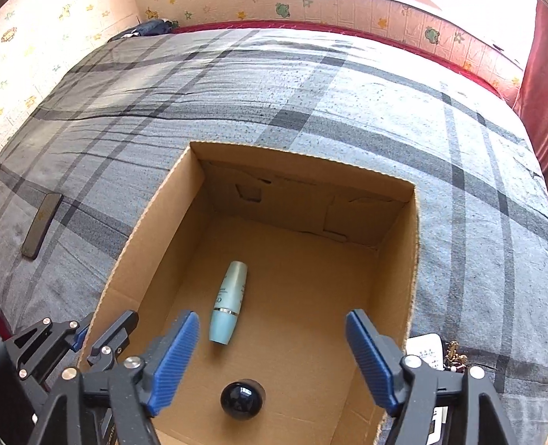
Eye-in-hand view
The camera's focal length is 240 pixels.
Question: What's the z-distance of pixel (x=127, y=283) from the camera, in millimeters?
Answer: 166 mm

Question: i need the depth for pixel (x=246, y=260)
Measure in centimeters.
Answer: 27 cm

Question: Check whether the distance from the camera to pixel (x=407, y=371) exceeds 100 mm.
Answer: no

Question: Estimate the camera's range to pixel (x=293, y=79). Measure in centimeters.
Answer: 47 cm

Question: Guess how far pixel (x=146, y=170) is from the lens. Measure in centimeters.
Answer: 37 cm

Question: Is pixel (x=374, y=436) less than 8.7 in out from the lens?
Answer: yes

